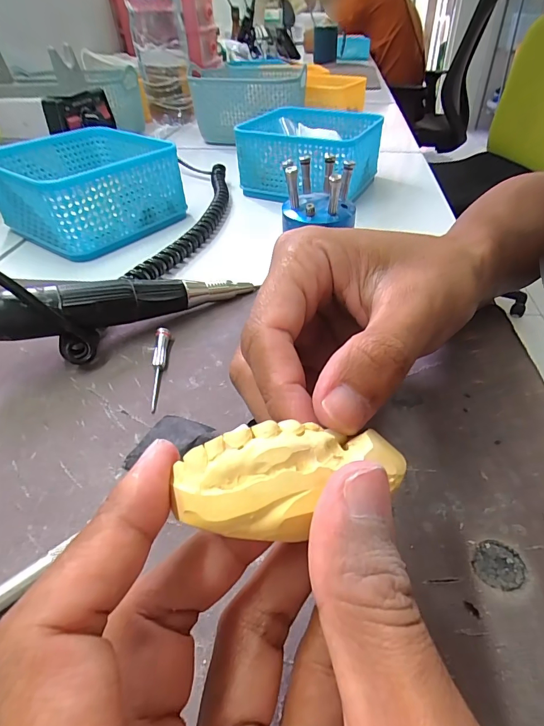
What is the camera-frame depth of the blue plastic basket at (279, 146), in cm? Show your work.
Edges: (236, 152), (379, 152)
True size across the view ≈ 15.9 cm
Size in the image = 379 − 236 = 143 px
Focal length ≈ 390 px
Distance from the camera = focal length × true size / size in the image = 390 × 15.9 / 143 = 43.4 cm
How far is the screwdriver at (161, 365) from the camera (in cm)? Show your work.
Edges: (164, 327), (152, 414)
True size across the view ≈ 4.9 cm
Size in the image = √((164 − 152)² + (414 − 327)²) = 88 px
Distance from the camera = focal length × true size / size in the image = 390 × 4.9 / 88 = 21.7 cm
